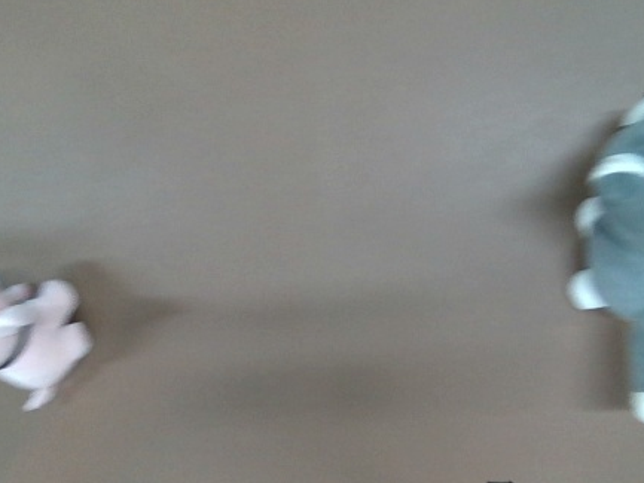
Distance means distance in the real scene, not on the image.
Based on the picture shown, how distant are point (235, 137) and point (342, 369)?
274 millimetres

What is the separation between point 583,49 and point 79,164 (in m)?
0.545

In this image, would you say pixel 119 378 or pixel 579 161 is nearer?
pixel 579 161

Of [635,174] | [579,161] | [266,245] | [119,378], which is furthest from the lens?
[119,378]

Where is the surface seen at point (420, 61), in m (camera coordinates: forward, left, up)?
(0.579, -0.098, 0.178)

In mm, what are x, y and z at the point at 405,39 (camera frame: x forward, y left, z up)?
(581, -83, 200)

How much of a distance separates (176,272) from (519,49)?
42.7 cm

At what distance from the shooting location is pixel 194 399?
0.660 meters

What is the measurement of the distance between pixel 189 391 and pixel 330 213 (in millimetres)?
264

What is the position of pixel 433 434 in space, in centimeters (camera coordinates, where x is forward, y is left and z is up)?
(59.9, -12.0, -20.8)

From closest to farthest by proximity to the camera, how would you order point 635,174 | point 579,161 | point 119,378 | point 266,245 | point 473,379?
point 635,174
point 579,161
point 473,379
point 266,245
point 119,378

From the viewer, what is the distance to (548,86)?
1.813 ft

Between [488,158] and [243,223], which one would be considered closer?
[488,158]

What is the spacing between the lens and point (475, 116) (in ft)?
1.870

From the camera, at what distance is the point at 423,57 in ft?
1.896

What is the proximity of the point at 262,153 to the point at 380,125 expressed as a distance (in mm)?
128

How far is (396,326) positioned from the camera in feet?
1.971

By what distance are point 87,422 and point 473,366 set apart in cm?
46.3

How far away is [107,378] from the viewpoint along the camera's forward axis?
26.88 inches

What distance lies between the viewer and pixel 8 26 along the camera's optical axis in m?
0.680

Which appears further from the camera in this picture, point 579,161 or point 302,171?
point 302,171

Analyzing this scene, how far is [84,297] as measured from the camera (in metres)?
0.682

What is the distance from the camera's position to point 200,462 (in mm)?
663
